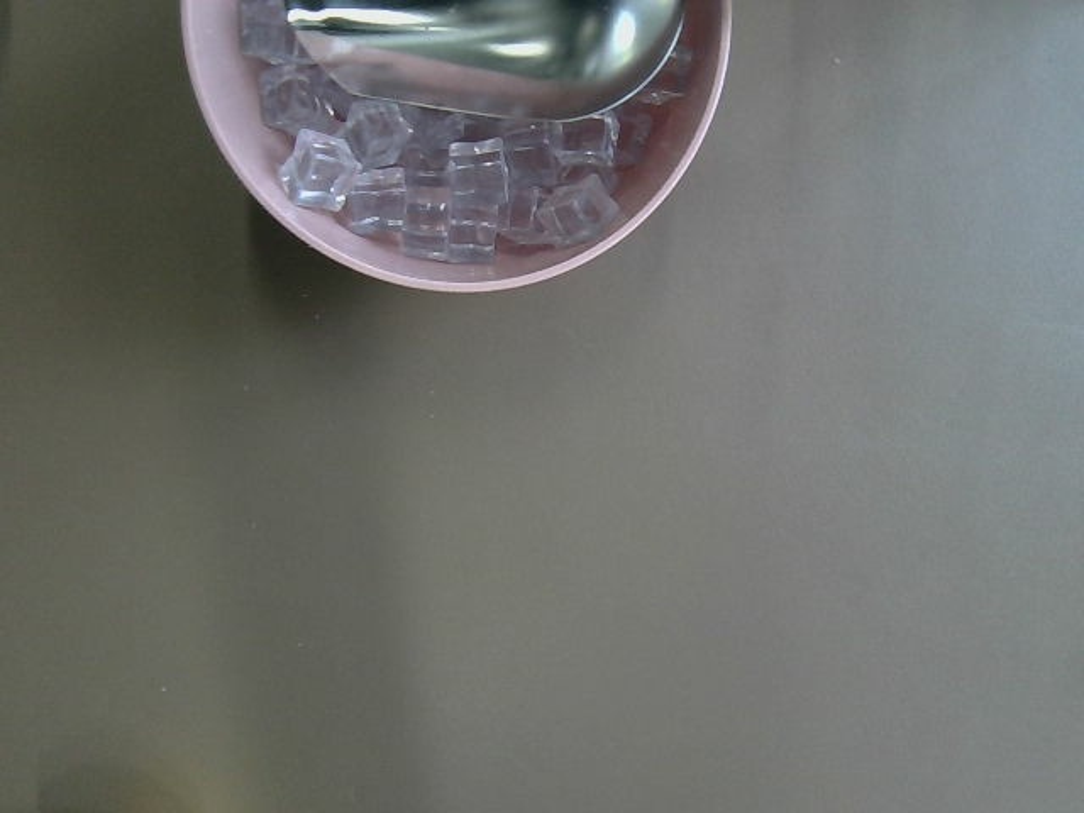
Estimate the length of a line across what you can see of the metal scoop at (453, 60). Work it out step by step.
Actual span ~ 13.1 cm
Endpoints: (315, 60), (664, 60)
Span in pixels = 664 - 315 = 349 px
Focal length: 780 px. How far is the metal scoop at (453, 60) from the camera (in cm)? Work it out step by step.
Depth = focal length * actual span / span in pixels = 780 * 13.1 / 349 = 29.3 cm
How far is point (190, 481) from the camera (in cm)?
38.4
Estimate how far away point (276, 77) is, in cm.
31.2
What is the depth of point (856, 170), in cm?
39.1
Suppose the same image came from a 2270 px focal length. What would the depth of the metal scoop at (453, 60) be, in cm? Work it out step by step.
Depth = focal length * actual span / span in pixels = 2270 * 13.1 / 349 = 85.2 cm
